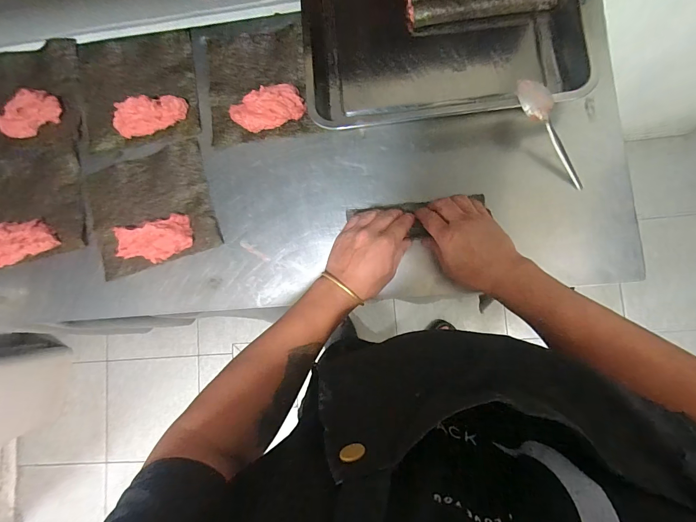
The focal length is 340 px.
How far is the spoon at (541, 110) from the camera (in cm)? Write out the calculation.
Opposite edges: (516, 89), (583, 187)
Actual size parallel to the image plane ≈ 16.3 cm
Apparent size = √((583 - 516)² + (187 - 89)²) = 119 px
Depth = focal length · actual size / apparent size = 340 · 16.3 / 119 = 46.6 cm
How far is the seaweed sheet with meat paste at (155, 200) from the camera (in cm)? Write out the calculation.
Opposite edges: (92, 230), (209, 194)
Actual size parallel to the image plane ≈ 19.5 cm
Apparent size = √((209 - 92)² + (230 - 194)²) = 122 px
Depth = focal length · actual size / apparent size = 340 · 19.5 / 122 = 54.3 cm
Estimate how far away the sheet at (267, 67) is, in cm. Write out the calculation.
Opposite edges: (246, 31), (264, 139)
Actual size parallel to the image plane ≈ 17.4 cm
Apparent size = √((264 - 246)² + (139 - 31)²) = 109 px
Depth = focal length · actual size / apparent size = 340 · 17.4 / 109 = 54.3 cm
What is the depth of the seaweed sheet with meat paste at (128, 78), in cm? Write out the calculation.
Opposite edges: (83, 99), (196, 83)
Actual size parallel to the image plane ≈ 19.2 cm
Apparent size = √((196 - 83)² + (99 - 83)²) = 114 px
Depth = focal length · actual size / apparent size = 340 · 19.2 / 114 = 57.3 cm
